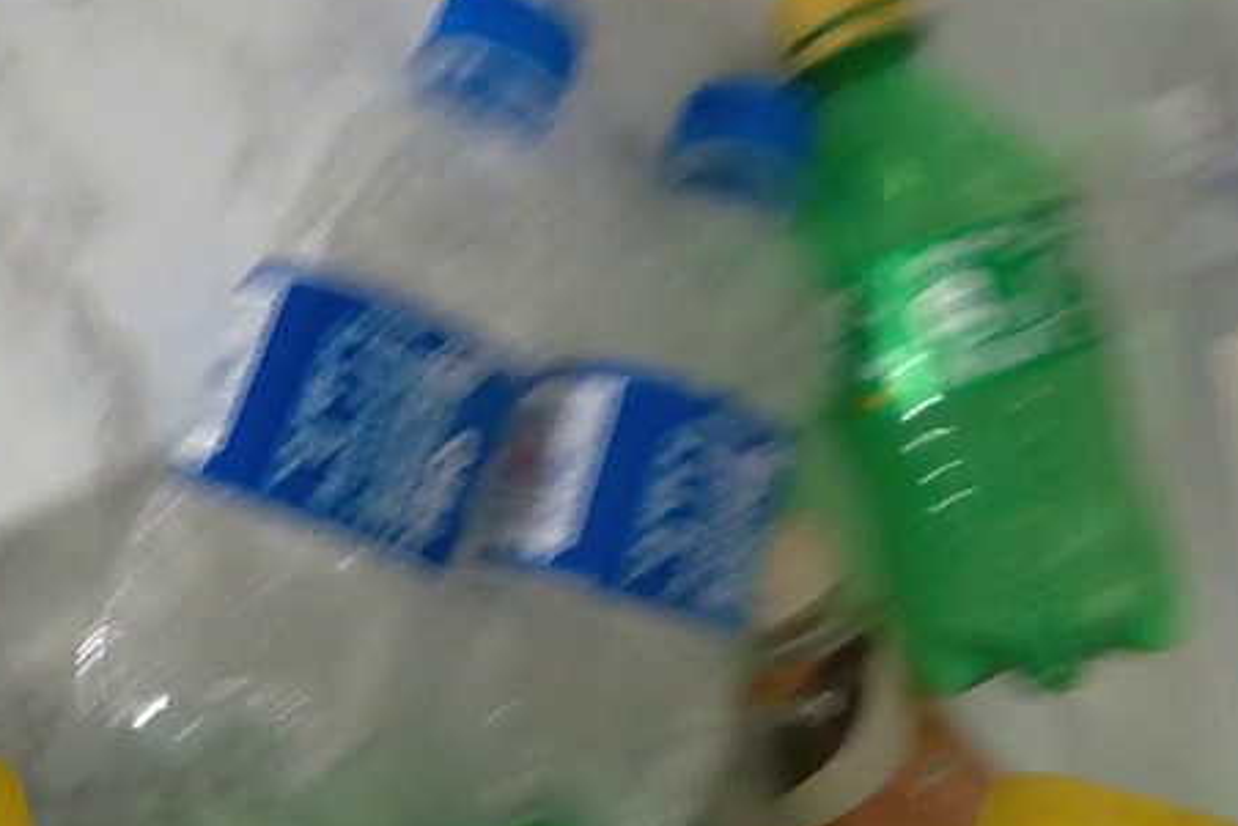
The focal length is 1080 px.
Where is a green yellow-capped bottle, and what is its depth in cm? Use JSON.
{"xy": [984, 404], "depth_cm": 21.4}
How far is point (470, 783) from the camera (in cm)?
21.5
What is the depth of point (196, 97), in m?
0.223
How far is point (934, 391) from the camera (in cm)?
21.6
